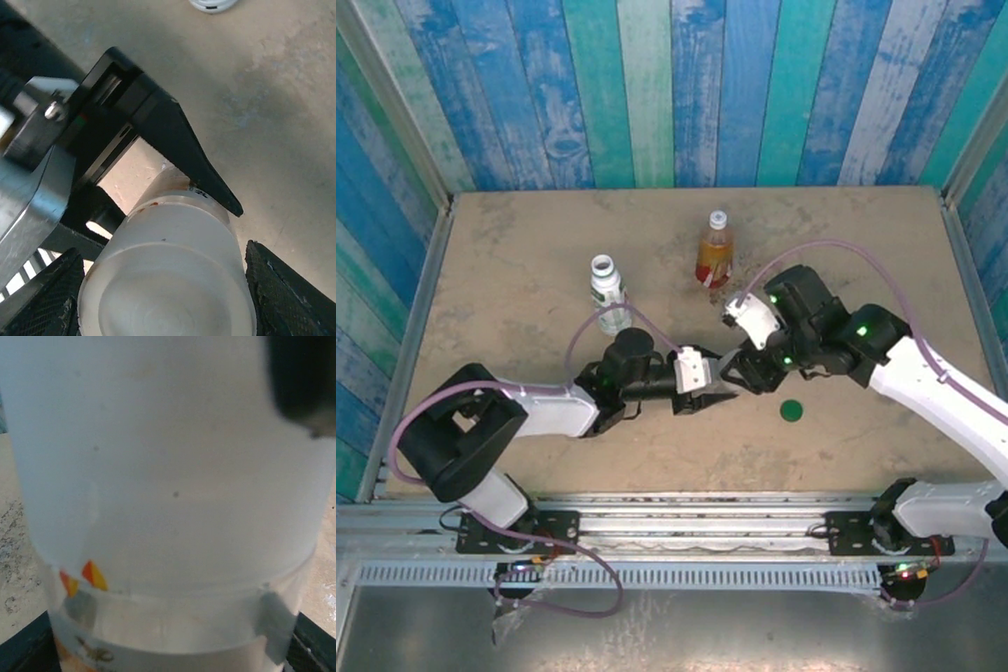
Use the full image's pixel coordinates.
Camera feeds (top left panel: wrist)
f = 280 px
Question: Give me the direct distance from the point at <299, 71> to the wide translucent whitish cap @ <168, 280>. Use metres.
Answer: It comes to 0.295 m.

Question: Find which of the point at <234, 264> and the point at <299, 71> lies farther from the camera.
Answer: The point at <299, 71>.

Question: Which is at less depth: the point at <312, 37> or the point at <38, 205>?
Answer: Looks like the point at <38, 205>.

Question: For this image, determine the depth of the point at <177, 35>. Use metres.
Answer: 0.326 m or so.

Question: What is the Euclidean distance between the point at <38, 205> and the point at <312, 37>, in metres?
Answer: It comes to 0.335 m.

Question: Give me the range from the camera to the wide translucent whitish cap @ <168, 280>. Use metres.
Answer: 0.073 m from the camera.

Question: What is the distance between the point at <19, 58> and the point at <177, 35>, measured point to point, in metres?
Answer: Roughly 0.239 m.

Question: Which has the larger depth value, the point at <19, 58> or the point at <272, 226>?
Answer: The point at <272, 226>, by depth.

